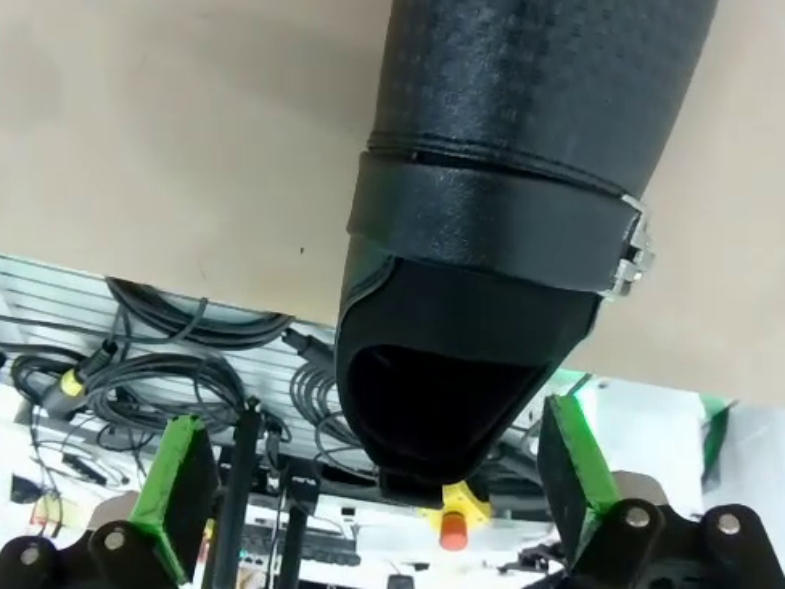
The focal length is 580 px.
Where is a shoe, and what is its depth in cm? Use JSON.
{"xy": [534, 113], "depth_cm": 10.7}
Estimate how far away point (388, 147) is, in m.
0.124
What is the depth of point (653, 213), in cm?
21.1
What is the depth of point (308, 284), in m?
0.272
